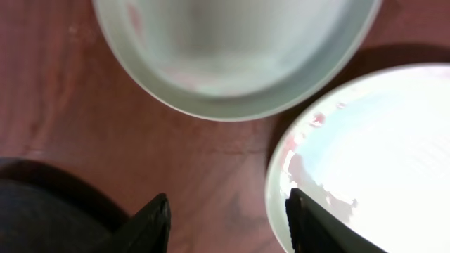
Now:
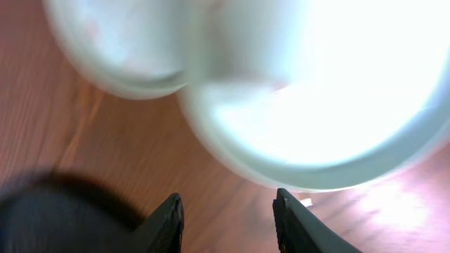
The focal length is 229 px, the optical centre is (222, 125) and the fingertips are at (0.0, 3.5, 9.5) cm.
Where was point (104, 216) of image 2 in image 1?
[77, 210]
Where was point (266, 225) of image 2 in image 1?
[248, 220]
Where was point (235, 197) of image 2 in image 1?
[216, 192]
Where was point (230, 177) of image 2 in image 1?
[212, 173]
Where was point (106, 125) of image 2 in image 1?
[78, 115]
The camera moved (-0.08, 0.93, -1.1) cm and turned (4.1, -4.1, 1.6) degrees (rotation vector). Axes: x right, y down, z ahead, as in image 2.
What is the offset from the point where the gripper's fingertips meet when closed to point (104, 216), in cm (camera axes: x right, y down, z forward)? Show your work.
In image 1: (77, 210)
Lens distortion: small
With the camera's turn undone = (77, 210) rotated by (-4.1, 4.1, -1.6) degrees = (98, 229)
Shift in y = 229 - 216 = 13 px
Pixels from centre = 229 - 125 = 104 px
Depth = (focal length * move down - pixels from centre * move ahead) / shift = (229 * 0.93 - 104 * (-1.1)) / 13 = (212.97 - (-114.4)) / 13 = 327.37 / 13 = 25.2 cm
Right of the camera: about -13.2 cm
Down from the camera: about 10.2 cm
From the fingertips = (right, down, depth) - fingertips = (-13.2, 10.2, 25.2) - (0.0, 3.5, 9.5) = (-13.2, 6.7, 15.7) cm
Between the fingers? no
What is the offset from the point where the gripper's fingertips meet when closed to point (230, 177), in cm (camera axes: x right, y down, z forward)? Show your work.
In image 1: (212, 173)
Lens distortion: small
With the camera's turn undone = (212, 173) rotated by (-4.1, 4.1, -1.6) degrees = (230, 190)
Shift in y = 190 - 177 = 13 px
Pixels from centre = 190 - 125 = 65 px
Depth = (focal length * move down - pixels from centre * move ahead) / shift = (229 * 0.93 - 65 * (-1.1)) / 13 = (212.97 - (-71.5)) / 13 = 284.47 / 13 = 21.9 cm
Right of the camera = (x - centre x) * depth / focal length = (230 - 222) * 21.9 / 229 = 0.8 cm
Down from the camera = (y - centre y) * depth / focal length = (177 - 125) * 21.9 / 229 = 5.0 cm
From the fingertips = (right, down, depth) - fingertips = (0.8, 5.0, 21.9) - (0.0, 3.5, 9.5) = (0.8, 1.5, 12.4) cm
Between the fingers? no
